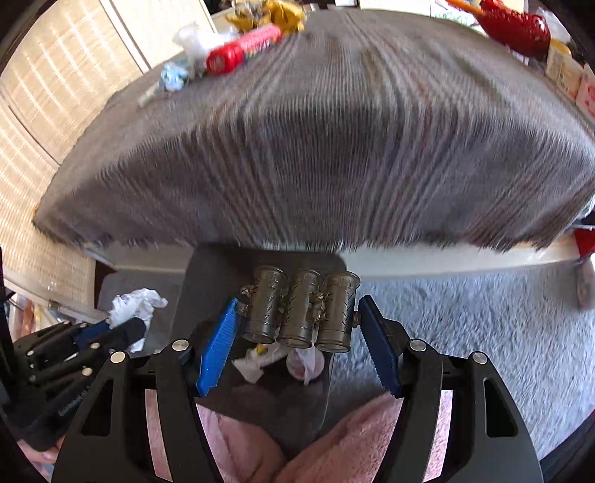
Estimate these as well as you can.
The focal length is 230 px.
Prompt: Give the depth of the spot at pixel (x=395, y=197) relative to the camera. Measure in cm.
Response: 15.9cm or so.

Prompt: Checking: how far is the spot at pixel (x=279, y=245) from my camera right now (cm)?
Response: About 25.0cm from the camera.

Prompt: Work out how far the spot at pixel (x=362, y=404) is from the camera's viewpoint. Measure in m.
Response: About 0.339m from the camera.

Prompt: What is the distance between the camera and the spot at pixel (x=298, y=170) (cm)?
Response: Roughly 14.3cm from the viewpoint.

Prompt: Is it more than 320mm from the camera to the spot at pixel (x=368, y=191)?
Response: No

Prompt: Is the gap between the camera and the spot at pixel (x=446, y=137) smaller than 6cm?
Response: No

